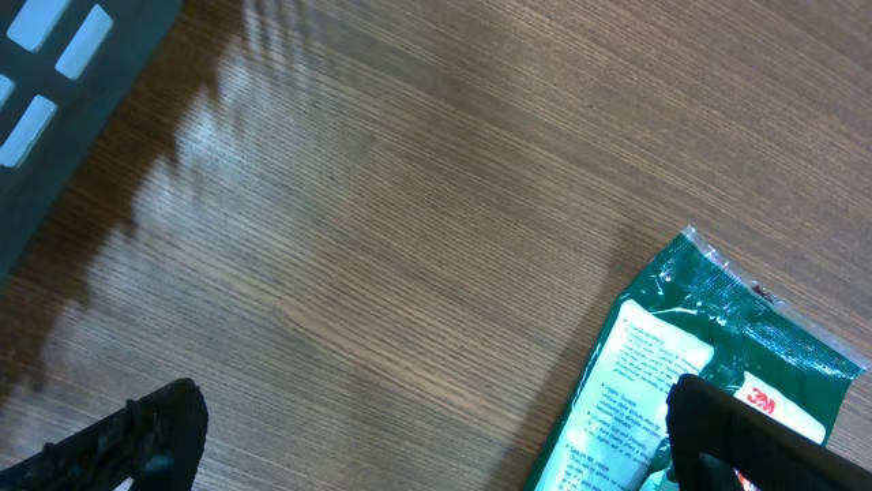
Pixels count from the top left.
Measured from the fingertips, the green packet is 18.7 cm away.
